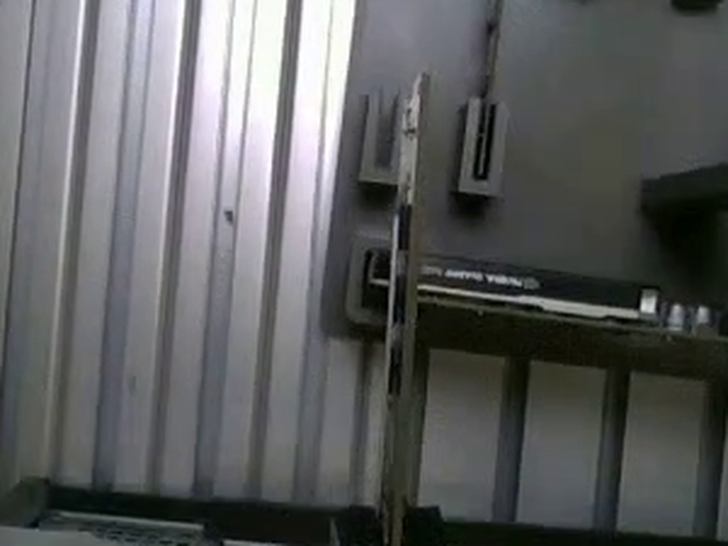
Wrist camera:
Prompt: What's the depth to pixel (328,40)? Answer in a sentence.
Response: Pixel (328,40) sits about 373 millimeters away.

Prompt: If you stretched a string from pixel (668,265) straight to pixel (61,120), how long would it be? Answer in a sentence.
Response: My estimate is 242 millimeters.

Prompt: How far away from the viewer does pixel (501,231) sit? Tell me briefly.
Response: Roughly 368 millimeters.

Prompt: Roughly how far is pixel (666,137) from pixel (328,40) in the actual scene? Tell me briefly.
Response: Roughly 135 millimeters in a straight line.

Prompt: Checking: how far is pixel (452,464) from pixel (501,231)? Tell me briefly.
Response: Around 93 millimeters, point to point.

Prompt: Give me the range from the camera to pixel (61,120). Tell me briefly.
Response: 368 millimeters, roughly.

